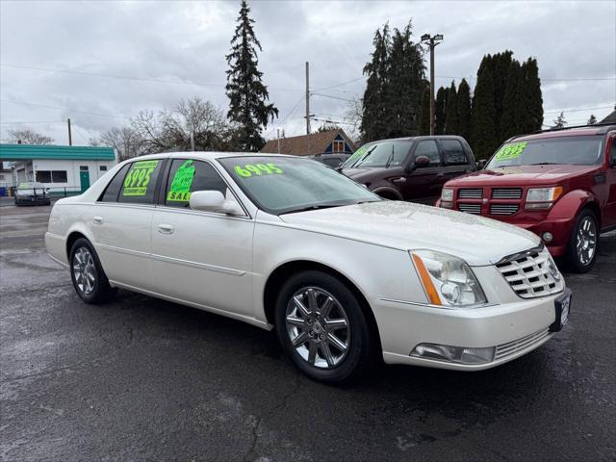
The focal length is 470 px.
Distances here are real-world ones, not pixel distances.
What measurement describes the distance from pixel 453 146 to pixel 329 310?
7.29 metres

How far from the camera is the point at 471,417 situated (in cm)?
262

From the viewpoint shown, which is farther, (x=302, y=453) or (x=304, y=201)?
(x=304, y=201)

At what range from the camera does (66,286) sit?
597cm

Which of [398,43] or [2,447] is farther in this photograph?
[398,43]

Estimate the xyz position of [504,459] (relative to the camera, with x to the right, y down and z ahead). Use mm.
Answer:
(937, 1088, 2230)

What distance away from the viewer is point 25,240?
10.7m

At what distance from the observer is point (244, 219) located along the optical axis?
3385 millimetres

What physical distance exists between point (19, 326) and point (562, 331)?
484 centimetres

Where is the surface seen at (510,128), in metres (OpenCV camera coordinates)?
(10.43, -5.28, 24.12)

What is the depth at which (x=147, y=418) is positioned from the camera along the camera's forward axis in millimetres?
2693

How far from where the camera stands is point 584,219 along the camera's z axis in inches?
229

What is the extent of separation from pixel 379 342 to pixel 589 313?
2624mm

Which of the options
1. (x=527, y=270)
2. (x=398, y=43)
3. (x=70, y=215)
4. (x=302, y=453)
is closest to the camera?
(x=302, y=453)

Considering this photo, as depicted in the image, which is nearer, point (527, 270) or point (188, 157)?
point (527, 270)

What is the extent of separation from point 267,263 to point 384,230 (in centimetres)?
84

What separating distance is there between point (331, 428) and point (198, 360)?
134 cm

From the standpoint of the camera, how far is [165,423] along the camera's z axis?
262 centimetres

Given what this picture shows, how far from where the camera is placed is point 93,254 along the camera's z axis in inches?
187

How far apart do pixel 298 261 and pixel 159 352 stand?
1.45 metres

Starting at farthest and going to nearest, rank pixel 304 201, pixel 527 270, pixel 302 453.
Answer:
pixel 304 201 → pixel 527 270 → pixel 302 453

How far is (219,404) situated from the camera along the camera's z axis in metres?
2.82

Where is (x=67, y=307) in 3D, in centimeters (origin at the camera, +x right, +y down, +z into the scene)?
(-255, 81, 498)
